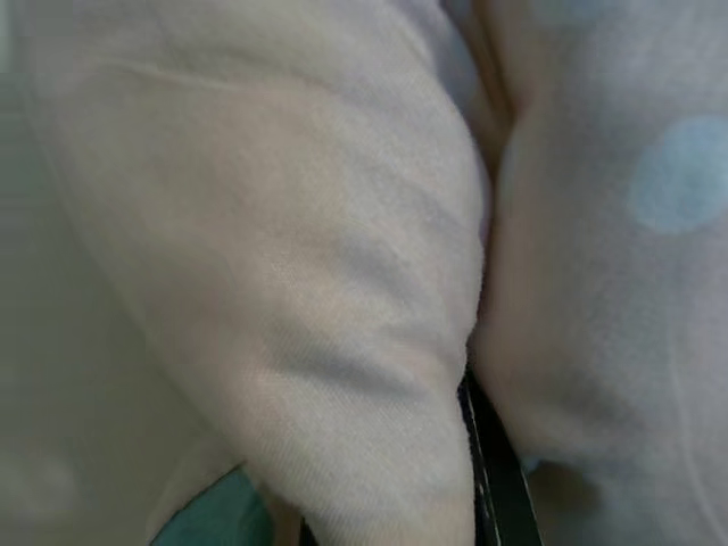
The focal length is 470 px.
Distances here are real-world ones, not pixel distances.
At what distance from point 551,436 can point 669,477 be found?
17 millimetres

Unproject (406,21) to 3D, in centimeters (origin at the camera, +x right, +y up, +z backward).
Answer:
(0.5, 3.5, -6.4)

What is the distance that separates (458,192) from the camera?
65mm

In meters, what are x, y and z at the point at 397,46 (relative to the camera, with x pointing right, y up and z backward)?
(0.004, 0.030, -0.062)

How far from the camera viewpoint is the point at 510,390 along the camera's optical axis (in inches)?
2.81

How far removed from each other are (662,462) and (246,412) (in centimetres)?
5.8

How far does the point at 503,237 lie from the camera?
0.230 feet

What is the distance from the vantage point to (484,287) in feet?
0.240

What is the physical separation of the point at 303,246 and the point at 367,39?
29 mm

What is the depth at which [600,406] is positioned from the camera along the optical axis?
0.064 m

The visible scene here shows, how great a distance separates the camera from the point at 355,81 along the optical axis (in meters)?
0.060

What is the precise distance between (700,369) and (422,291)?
3.8cm

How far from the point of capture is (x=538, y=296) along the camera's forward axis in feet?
0.215

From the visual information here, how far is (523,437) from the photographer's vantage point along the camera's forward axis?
0.231ft

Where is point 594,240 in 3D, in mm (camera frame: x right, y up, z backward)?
(29, 4, -59)

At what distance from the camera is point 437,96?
2.52 inches
